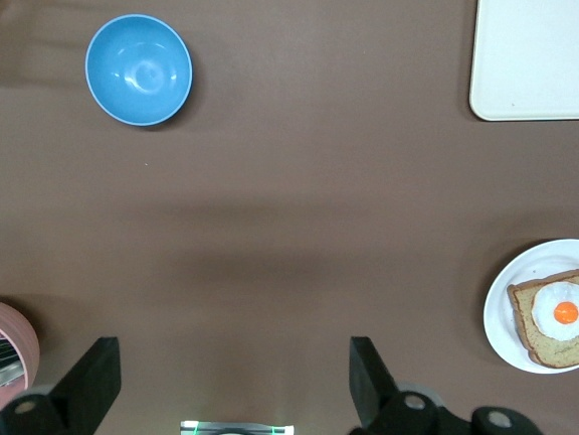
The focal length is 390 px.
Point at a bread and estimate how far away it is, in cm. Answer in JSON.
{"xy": [553, 353], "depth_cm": 55.8}
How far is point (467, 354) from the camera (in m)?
0.637
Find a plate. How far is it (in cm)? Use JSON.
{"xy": [551, 258], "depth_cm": 57.8}
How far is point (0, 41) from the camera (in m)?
0.532
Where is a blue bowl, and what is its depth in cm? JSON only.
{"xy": [138, 59], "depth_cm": 52.7}
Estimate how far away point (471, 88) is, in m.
0.546
